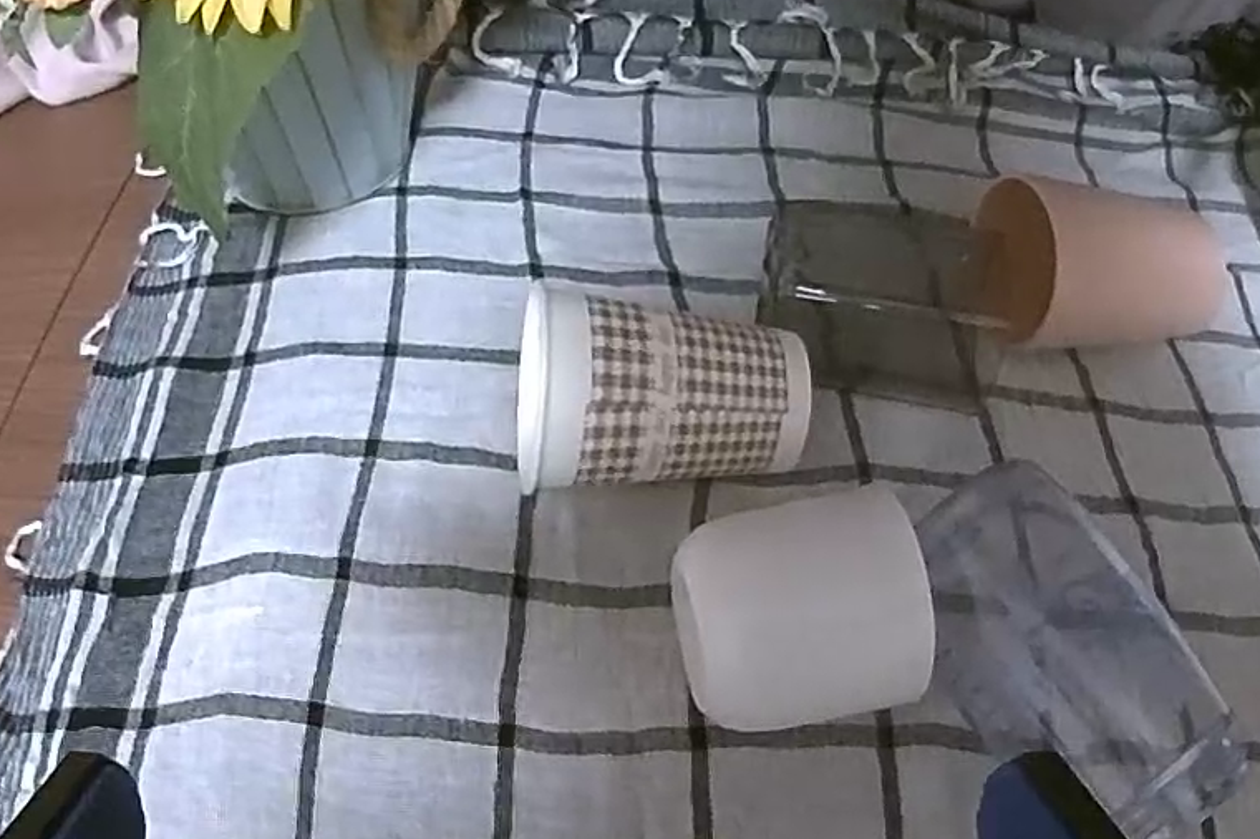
Q1. teleop here, will the houndstooth-patterned cup seen at (622,388) fit between the pads at 3 centimeters open? True or false?
A1. False.

Q2. Measure the width of the plain white cup seen at (798,606) from the image. (in centimetres)
A2. ~7.0 centimeters.

Q3. Tell me the actual length of the houndstooth-patterned cup seen at (622,388). (in centimetres)
A3. ~9.7 centimeters.

